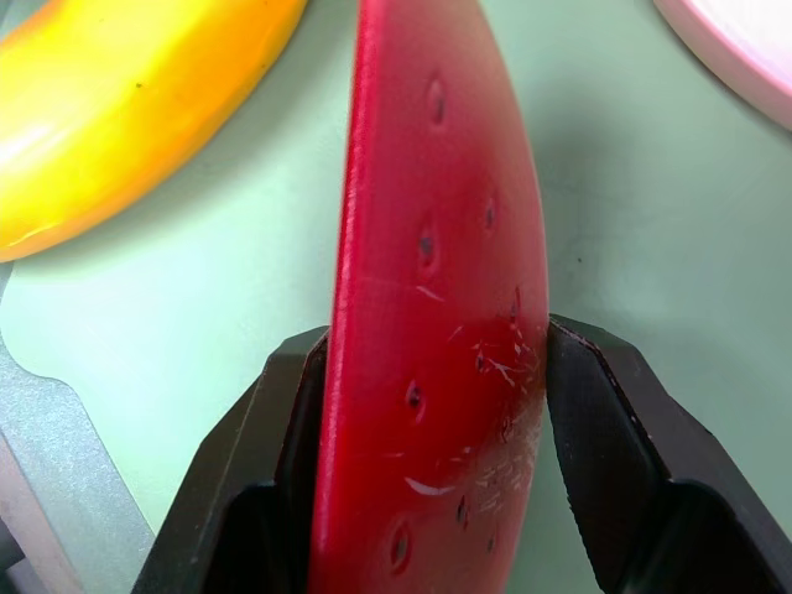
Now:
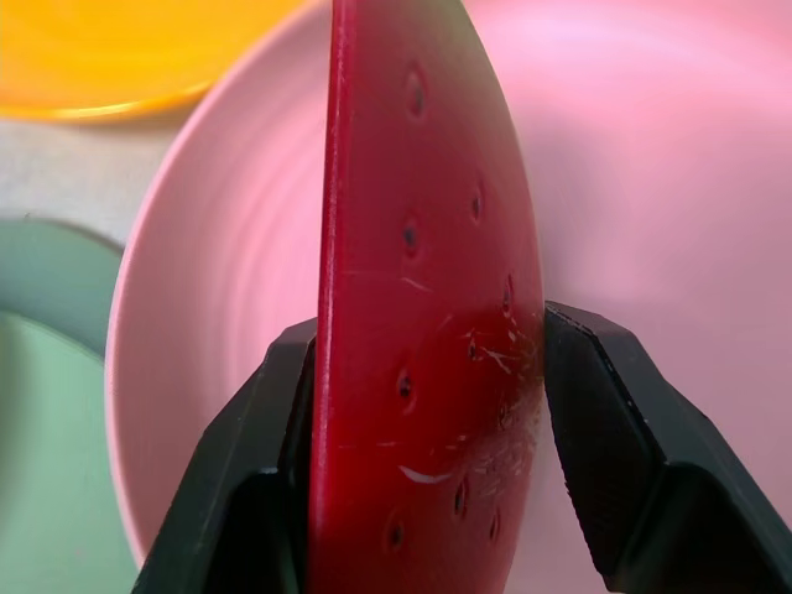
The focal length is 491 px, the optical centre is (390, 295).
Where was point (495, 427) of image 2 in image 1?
on the gripper
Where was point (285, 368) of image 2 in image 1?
on the gripper
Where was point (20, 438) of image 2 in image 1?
out of view
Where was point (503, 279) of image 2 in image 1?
on the gripper
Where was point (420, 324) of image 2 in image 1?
moved
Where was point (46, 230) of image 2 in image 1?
out of view
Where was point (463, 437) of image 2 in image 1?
on the gripper
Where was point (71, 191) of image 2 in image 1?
out of view
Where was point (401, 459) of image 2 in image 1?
on the gripper
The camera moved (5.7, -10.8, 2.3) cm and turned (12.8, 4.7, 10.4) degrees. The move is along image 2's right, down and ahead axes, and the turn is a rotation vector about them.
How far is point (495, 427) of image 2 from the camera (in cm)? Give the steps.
In image 1: it moves with the camera, so can't triangulate
Depth by eye ≈ 7.8 cm
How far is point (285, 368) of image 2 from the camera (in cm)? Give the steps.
In image 1: it moves with the camera, so can't triangulate
Depth by eye ≈ 7.3 cm
